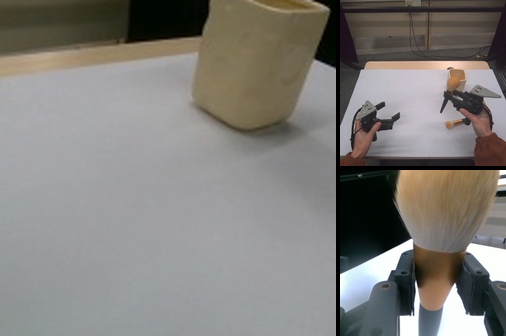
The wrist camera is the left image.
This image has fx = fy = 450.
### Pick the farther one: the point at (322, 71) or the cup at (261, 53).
Probably the point at (322, 71).

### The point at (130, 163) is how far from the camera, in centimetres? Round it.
About 34cm from the camera.

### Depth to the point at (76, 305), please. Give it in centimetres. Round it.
I'd estimate 22cm.

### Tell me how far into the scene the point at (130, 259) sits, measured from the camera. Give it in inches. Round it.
Depth: 10in.

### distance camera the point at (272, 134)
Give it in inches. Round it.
Roughly 17in.

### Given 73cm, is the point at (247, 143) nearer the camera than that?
yes

